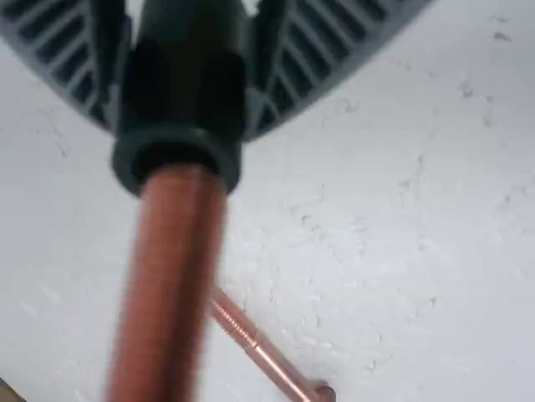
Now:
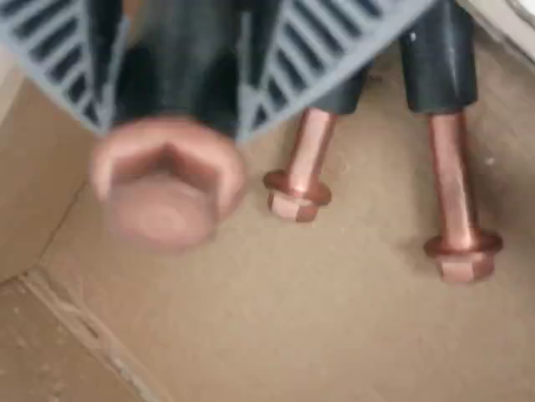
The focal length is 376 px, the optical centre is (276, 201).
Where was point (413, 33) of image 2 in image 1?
out of view
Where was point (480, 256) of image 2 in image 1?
out of view
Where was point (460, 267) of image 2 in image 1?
out of view
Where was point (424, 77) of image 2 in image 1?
out of view
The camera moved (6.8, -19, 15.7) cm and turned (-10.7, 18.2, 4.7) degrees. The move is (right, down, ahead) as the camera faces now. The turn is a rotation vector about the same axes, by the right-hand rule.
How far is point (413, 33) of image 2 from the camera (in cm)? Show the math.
Same point in image 1: out of view, so can't triangulate
Depth by eye ≈ 11.6 cm
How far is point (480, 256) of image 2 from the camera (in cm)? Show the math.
Same point in image 1: out of view, so can't triangulate
Depth by eye ≈ 12.8 cm
